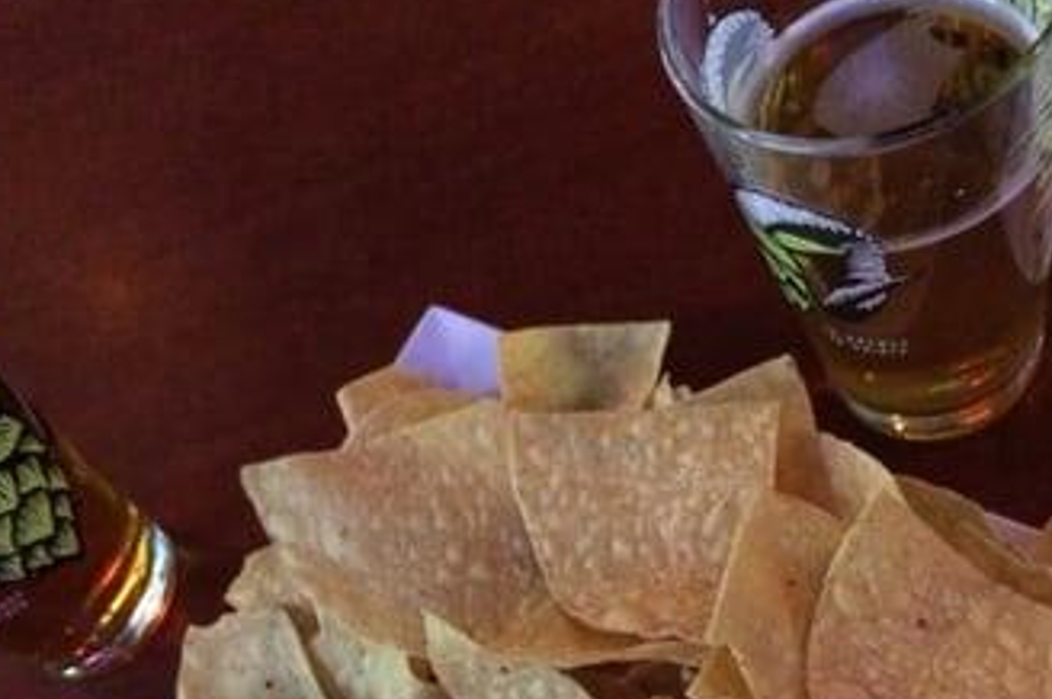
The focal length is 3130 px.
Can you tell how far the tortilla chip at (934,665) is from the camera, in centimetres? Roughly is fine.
74 centimetres
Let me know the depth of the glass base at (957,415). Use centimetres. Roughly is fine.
82 centimetres
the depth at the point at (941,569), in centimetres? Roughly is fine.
75 centimetres
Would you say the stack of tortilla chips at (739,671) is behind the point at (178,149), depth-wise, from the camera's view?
no
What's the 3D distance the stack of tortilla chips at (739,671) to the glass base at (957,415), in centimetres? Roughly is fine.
12 centimetres
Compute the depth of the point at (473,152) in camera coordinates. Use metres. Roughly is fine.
0.90 metres
